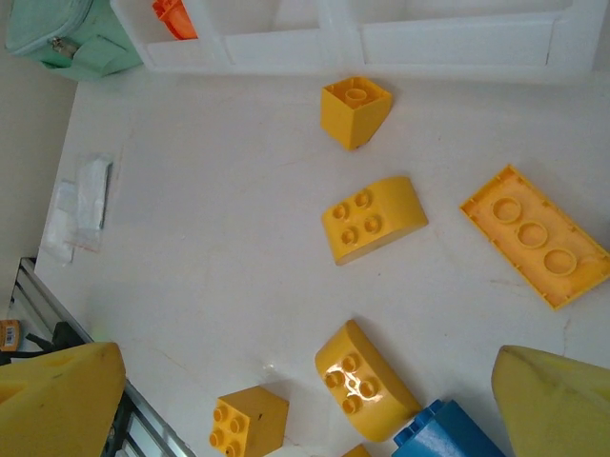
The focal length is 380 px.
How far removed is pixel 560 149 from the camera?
0.177 m

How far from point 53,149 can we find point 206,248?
444 millimetres

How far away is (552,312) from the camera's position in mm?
172

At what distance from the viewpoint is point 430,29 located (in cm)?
18.0

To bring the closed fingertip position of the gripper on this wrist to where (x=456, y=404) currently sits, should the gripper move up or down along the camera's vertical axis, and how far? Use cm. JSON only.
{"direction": "down", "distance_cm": 5.6}

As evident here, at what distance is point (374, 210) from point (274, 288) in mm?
104

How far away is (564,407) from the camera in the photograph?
0.229ft

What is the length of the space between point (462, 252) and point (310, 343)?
0.380 feet

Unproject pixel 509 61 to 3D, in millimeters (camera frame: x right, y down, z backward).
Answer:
(92, -75, -166)

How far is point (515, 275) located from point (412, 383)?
0.080m

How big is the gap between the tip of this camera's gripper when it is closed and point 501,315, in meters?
0.133

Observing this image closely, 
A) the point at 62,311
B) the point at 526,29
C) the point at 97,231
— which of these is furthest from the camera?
the point at 62,311

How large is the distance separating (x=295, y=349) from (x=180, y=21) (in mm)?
295

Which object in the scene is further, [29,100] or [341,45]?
[29,100]

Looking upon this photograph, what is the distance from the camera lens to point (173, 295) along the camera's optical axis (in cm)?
35.4

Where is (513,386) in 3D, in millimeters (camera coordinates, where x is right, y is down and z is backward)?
(49, 37, -86)

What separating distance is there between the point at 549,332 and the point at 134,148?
432 millimetres

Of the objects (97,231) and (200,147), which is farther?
(97,231)

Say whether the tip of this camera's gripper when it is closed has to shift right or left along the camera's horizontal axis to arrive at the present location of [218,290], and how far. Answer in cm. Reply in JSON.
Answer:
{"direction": "left", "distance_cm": 7.2}

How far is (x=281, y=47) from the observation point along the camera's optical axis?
0.244 metres

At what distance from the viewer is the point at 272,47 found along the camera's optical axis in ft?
0.820

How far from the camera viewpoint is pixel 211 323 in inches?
12.46

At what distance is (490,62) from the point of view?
0.171 meters

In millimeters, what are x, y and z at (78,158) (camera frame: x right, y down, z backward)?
(-308, -96, -510)

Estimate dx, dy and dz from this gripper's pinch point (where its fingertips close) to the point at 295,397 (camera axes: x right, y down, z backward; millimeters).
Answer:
(-6, 82, -160)

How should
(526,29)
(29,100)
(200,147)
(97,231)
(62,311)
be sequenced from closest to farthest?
(526,29)
(200,147)
(97,231)
(62,311)
(29,100)
